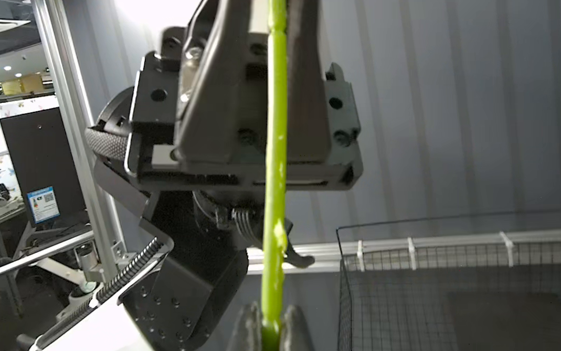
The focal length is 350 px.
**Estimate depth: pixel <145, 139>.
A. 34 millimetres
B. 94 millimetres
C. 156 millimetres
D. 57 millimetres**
C.

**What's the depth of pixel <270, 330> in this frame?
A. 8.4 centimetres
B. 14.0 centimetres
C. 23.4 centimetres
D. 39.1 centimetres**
A.

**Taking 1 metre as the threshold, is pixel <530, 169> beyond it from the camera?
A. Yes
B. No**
B.

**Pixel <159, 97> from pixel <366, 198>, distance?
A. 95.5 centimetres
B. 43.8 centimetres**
B.

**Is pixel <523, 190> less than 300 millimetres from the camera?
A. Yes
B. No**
B.

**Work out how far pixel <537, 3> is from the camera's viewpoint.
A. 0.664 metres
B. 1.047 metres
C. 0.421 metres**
C.

